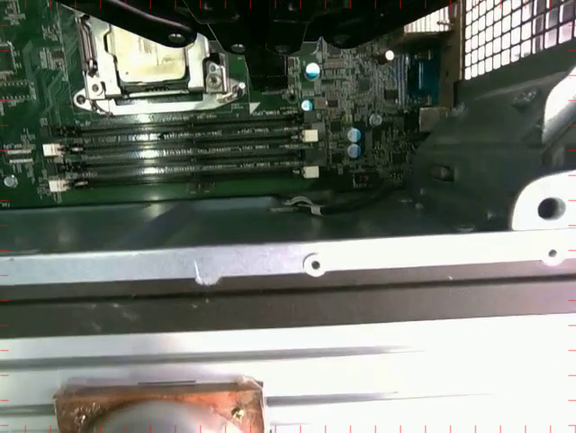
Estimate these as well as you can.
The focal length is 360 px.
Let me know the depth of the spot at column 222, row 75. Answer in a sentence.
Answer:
Its depth is about 20.7 centimetres.
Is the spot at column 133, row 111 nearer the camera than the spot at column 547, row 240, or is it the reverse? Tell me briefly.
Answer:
Looks like the spot at column 547, row 240.
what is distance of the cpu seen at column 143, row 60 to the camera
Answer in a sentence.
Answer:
The depth is 20.1 centimetres.
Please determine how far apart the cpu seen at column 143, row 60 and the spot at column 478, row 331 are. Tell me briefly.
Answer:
Roughly 28.2 centimetres.
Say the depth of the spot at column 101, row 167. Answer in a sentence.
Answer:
The spot at column 101, row 167 sits about 21.7 centimetres away.
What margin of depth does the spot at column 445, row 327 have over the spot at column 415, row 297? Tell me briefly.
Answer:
By about 17.9 centimetres.
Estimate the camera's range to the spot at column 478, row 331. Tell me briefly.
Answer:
Estimated at 25.5 centimetres.
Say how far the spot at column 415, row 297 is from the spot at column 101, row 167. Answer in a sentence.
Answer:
It's about 20.6 centimetres.
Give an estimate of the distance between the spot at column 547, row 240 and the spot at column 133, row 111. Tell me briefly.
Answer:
Roughly 21.2 centimetres in a straight line.
